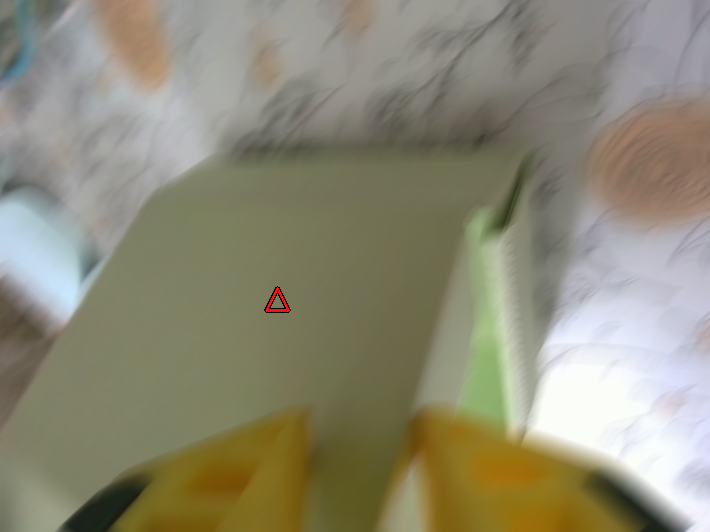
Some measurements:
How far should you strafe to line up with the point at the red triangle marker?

Left by 2.4 cm

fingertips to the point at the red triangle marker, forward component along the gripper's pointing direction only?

3.9 cm

